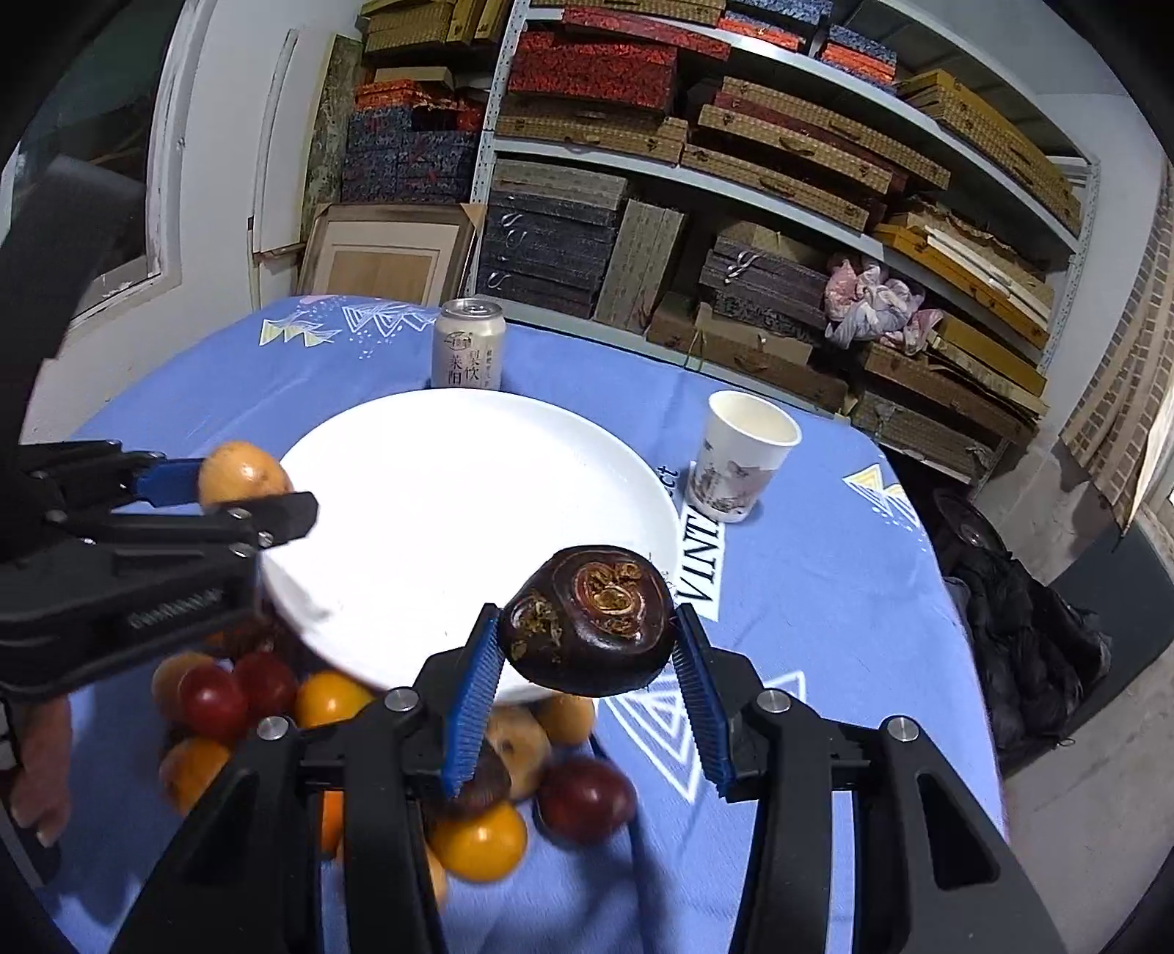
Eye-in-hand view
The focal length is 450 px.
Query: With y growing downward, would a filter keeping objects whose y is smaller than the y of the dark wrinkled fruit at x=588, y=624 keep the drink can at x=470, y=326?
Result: yes
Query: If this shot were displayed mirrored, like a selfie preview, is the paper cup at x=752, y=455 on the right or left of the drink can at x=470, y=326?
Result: left
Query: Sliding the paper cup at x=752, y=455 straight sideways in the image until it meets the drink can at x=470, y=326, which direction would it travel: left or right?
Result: left
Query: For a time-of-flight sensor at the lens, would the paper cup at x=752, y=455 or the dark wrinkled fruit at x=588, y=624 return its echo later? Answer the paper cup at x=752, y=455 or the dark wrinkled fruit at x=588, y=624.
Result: the paper cup
